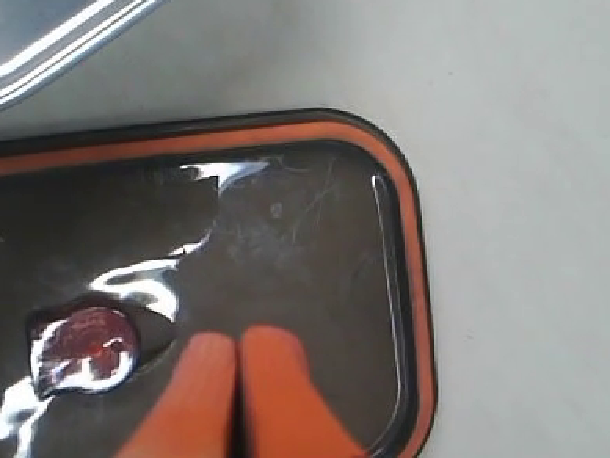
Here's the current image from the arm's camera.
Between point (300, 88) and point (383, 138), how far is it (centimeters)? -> 4 centimeters
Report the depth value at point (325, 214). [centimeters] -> 30 centimeters
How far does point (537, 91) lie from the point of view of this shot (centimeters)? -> 33 centimeters
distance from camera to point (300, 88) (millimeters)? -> 299 millimeters
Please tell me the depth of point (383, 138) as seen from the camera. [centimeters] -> 30 centimeters
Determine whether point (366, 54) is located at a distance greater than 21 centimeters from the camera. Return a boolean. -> true
